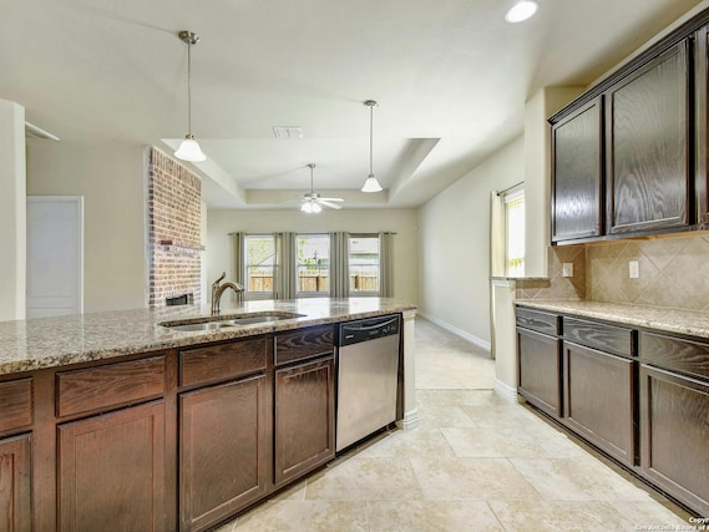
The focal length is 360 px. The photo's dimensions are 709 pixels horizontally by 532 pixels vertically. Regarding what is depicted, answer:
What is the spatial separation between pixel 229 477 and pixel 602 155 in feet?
9.57

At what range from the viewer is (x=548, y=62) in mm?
2601

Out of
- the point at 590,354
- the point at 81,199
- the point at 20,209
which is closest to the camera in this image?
the point at 590,354

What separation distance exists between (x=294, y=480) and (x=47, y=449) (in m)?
1.14

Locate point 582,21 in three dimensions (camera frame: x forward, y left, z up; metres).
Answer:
(2.19, -1.37, 1.47)

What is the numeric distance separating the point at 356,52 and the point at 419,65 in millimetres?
477

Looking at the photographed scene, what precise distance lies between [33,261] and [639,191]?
223 inches

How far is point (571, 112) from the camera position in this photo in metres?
2.71

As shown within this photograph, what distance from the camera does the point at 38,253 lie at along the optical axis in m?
3.94

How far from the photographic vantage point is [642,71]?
2124mm

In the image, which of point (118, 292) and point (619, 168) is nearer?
point (619, 168)

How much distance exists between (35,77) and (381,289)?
269 inches

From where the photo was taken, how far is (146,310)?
2.18 meters

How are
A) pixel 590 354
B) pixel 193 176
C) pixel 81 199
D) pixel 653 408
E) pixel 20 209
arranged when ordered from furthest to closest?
pixel 193 176
pixel 81 199
pixel 20 209
pixel 590 354
pixel 653 408

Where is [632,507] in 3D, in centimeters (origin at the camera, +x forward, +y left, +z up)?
(175, -133, -116)

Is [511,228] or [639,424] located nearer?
[639,424]

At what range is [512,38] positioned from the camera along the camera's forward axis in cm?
230

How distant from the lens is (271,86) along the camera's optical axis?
2847 mm

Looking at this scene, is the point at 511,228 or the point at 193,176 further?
the point at 193,176

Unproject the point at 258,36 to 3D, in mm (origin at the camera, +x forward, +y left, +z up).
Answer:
(2232, 612, 1454)

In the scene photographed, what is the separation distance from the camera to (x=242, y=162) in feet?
18.5

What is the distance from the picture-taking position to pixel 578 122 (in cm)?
264

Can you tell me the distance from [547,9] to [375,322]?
6.80 feet
